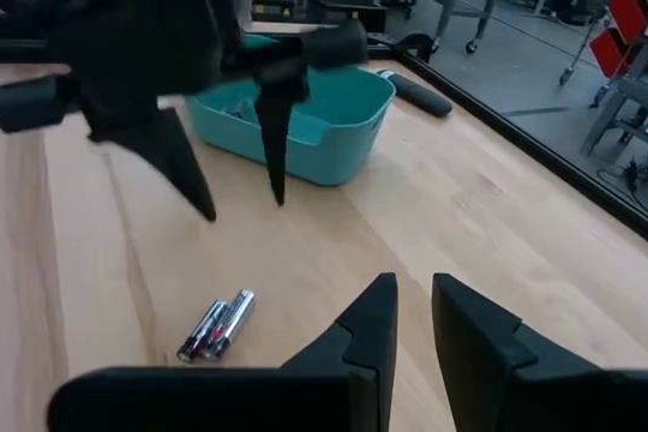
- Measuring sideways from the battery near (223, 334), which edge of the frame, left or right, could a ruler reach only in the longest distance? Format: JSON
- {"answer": "right"}
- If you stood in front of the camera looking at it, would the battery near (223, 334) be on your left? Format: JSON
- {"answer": "no"}
